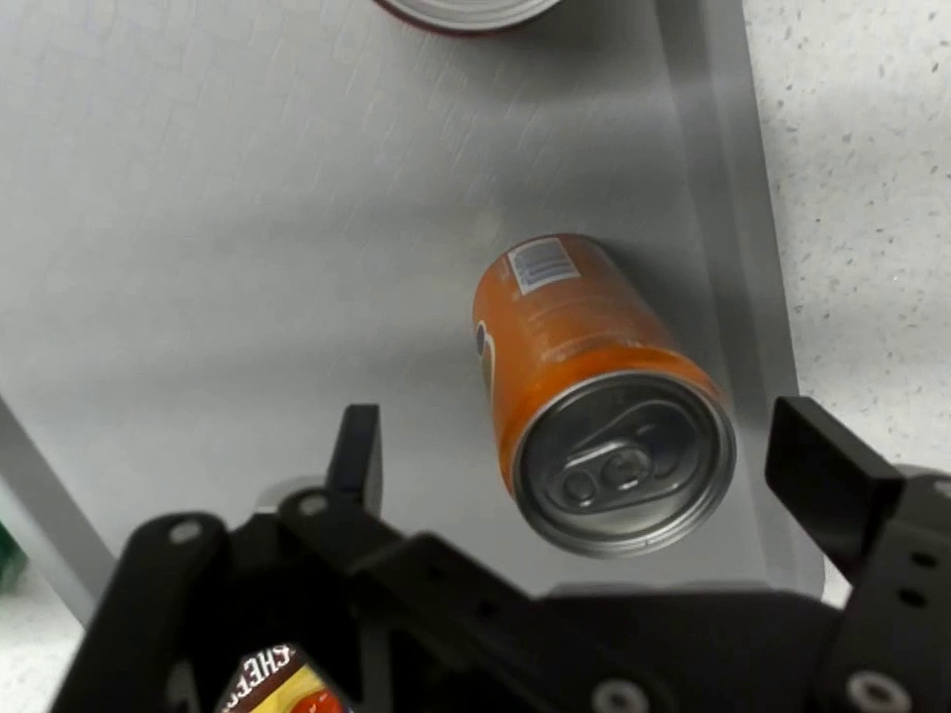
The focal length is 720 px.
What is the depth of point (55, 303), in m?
0.26
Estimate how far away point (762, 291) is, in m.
0.25
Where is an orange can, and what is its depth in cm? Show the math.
Position in the image: (615, 437)
Endpoints: (501, 473), (668, 333)
Span in the image = √((668 − 501)² + (473 − 333)²) = 218 px
Physical span ≈ 5.5 cm
Distance = focal length × physical span ÷ span in the image = 720 × 5.5 ÷ 218 = 18.2 cm
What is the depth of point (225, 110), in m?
0.23
